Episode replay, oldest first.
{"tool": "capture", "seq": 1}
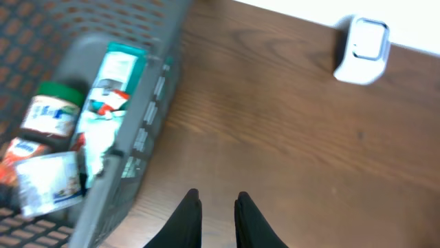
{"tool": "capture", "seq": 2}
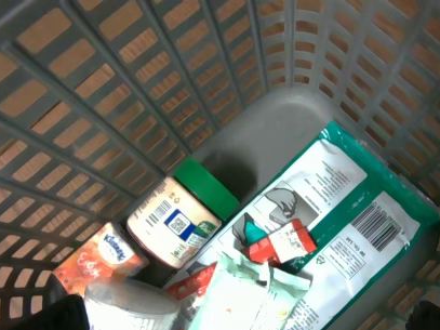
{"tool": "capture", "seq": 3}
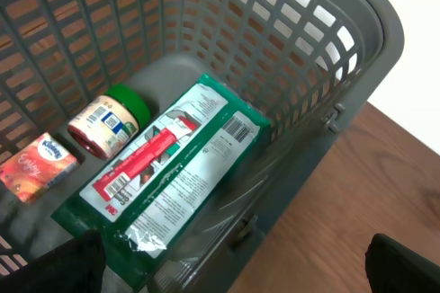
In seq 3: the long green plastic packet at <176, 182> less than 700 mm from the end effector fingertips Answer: yes
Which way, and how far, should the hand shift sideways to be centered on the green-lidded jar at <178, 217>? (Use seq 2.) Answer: left by 61 mm
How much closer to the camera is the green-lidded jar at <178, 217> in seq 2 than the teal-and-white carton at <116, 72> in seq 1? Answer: 143 mm
